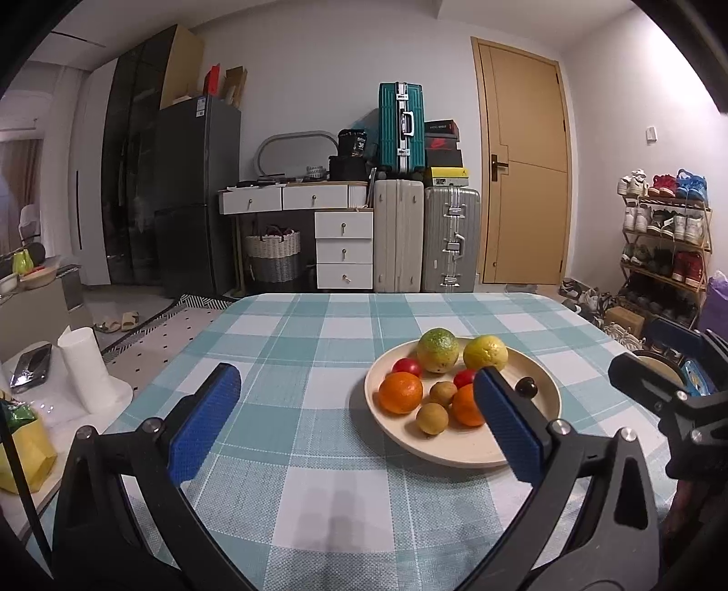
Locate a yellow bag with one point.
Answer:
(23, 446)

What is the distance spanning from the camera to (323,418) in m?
0.240

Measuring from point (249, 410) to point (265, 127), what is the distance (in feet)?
7.294

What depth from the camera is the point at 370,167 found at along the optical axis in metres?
1.625

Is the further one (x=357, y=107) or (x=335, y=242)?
(x=357, y=107)

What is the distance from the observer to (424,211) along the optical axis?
158.6 centimetres

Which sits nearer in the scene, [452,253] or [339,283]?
[452,253]

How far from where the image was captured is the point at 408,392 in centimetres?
22.9

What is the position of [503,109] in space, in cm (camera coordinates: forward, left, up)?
(174.3, -120.0, 144.2)

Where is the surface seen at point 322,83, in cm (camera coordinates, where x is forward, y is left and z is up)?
(177.1, 27.3, 157.4)

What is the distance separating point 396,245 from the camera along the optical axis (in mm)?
1631

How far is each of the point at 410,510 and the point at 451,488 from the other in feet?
0.119

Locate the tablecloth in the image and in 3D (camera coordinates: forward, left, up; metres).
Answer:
(319,500), at (0.152, 0.027, -0.151)

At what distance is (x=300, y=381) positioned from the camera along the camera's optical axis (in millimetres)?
295

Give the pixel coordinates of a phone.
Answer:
(32,373)

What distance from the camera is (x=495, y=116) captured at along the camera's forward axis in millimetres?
1769

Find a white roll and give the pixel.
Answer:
[87, 368]

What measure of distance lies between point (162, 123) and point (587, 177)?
11.301 feet

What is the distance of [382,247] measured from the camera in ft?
5.394

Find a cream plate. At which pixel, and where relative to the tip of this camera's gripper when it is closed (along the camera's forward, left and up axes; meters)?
(455, 450), offset (0.059, -0.081, -0.101)

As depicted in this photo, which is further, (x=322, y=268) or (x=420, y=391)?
(x=322, y=268)

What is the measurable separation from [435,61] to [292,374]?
244.6cm
